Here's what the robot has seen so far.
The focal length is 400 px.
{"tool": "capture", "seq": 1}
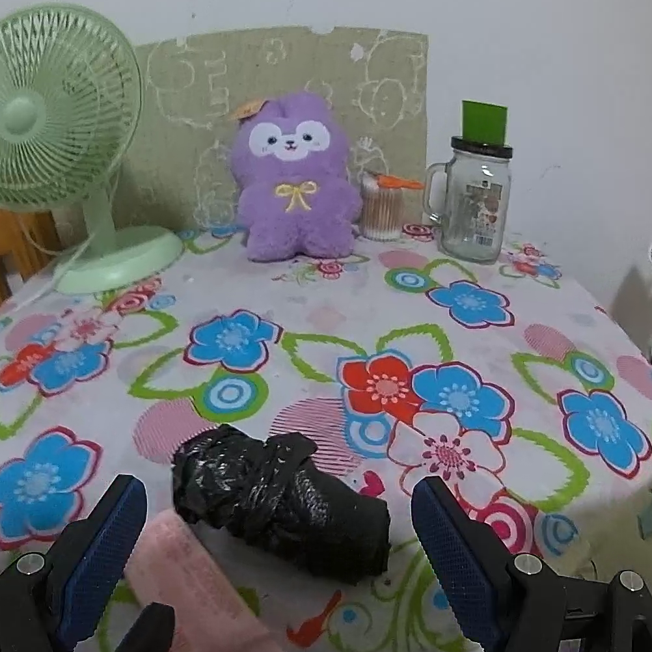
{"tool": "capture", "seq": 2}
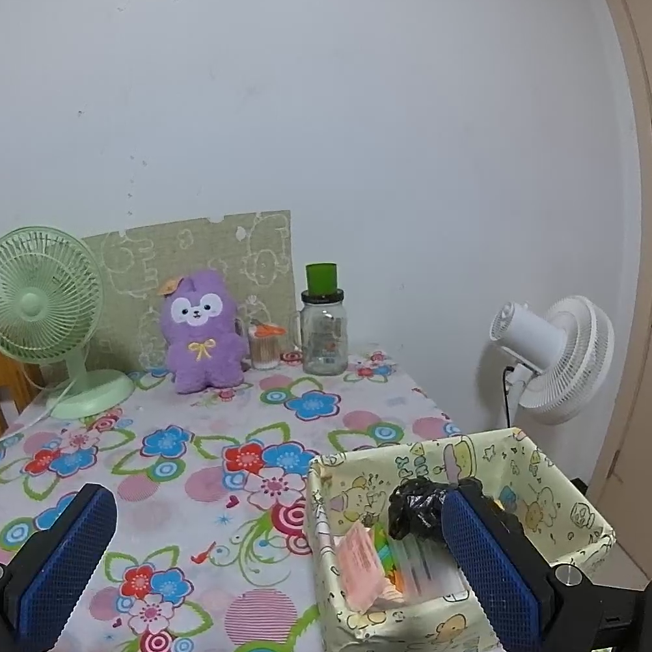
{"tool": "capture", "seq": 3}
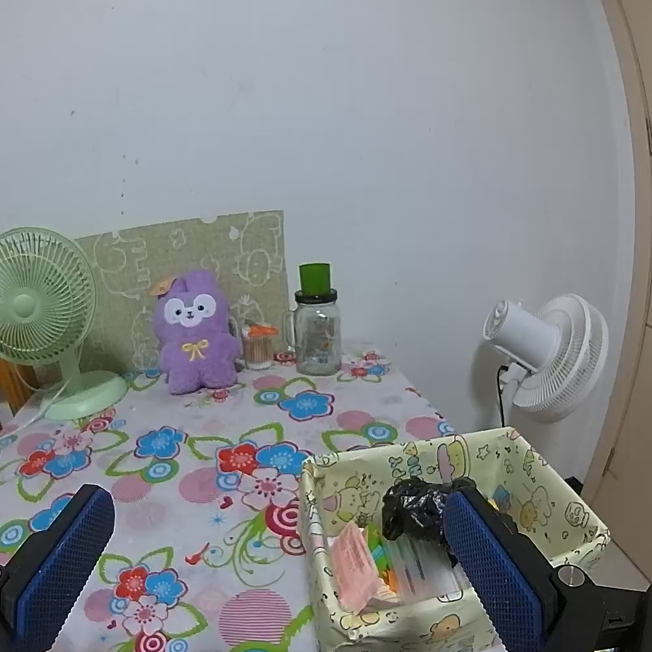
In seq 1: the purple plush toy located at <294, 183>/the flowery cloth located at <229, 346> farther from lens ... The purple plush toy.
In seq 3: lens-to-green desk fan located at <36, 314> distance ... 50.5 centimeters.
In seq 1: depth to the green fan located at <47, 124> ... 26.1 centimeters.
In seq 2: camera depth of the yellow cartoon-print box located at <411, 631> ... 17.0 centimeters.
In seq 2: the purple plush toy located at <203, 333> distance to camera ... 66.9 centimeters.
